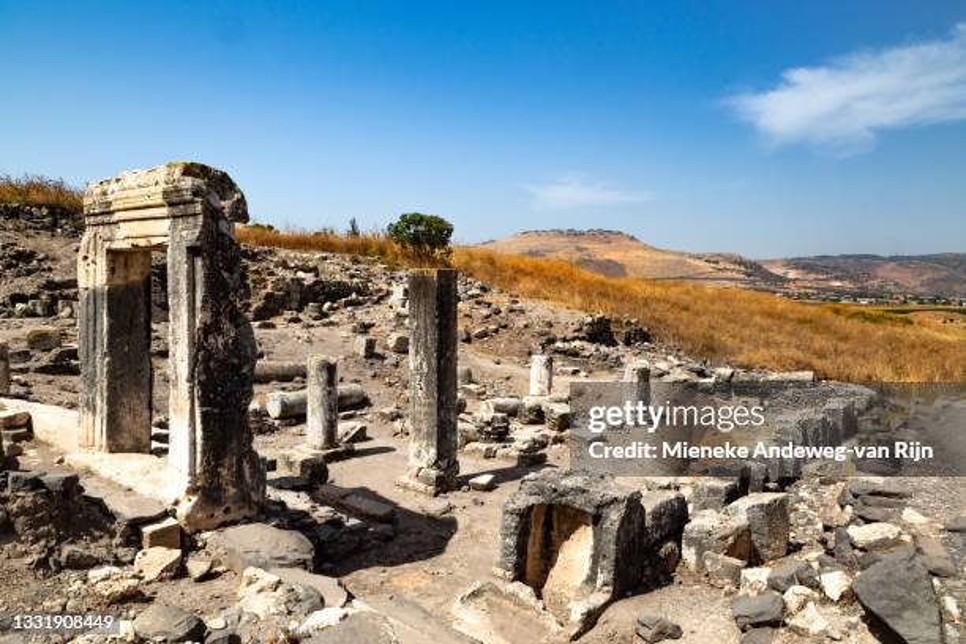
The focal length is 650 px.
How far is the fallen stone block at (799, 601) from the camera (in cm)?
553.5
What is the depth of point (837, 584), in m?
5.578
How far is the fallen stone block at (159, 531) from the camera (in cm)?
560.9
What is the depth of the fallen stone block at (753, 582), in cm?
605.5
